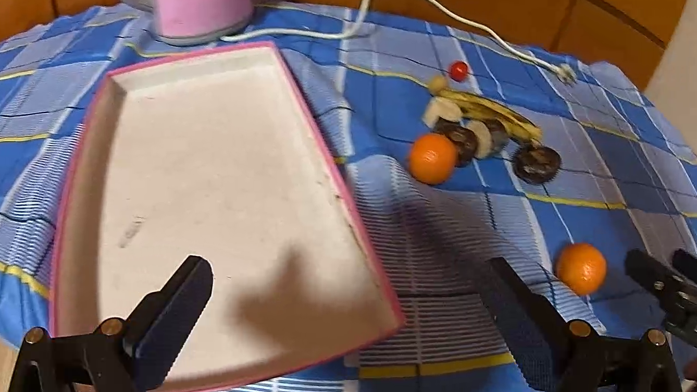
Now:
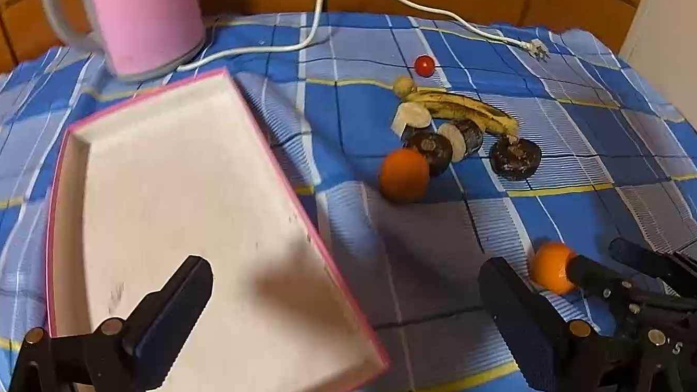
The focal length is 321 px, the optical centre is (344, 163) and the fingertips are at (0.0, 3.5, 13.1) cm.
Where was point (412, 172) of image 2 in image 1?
[440, 157]
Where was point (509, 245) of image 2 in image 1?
[524, 241]
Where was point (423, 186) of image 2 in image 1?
[449, 172]
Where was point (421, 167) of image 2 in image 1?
[449, 154]
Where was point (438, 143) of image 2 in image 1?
[467, 137]
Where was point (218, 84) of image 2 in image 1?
[263, 55]
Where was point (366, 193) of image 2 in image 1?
[396, 168]
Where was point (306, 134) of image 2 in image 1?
[344, 109]
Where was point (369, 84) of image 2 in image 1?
[405, 78]
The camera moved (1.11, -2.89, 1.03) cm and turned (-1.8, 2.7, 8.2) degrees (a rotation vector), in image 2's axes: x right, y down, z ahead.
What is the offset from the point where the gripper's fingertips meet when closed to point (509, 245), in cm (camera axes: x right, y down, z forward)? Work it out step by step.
Match in image 1: (524, 241)
Lens distortion: too large to triangulate
Depth ≈ 21.7 cm
Right of the camera ≈ 12.6 cm
Down from the camera ≈ 6.3 cm
From the fingertips = (right, down, depth) - fingertips = (12.6, 6.3, 21.7) - (0.0, 3.5, 13.1) = (12.6, 2.8, 8.6) cm
Is that point where the fingertips would close? no
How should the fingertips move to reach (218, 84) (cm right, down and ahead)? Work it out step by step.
Match in image 1: (263, 55)
Lens distortion: small
Corrected for the turn = (263, 55) rotated by (1.8, -2.7, -8.2) degrees = (230, 56)
Disparity in y = 56 - 84 = -28 px
Pixels from centre = 56 - 163 = -107 px
Depth = (focal length · move down - pixels from centre · move ahead) / disparity = (321 · (-2.89) - (-107) · 1.03) / (-28) = (-927.69 - (-110.21)) / (-28) = -817.48 / (-28) = 29.2 cm
Right of the camera ≈ -12.4 cm
Down from the camera ≈ -7.8 cm
From the fingertips = (right, down, depth) - fingertips = (-12.4, -7.8, 29.2) - (0.0, 3.5, 13.1) = (-12.4, -11.3, 16.1) cm
Is that point where the fingertips would close? no
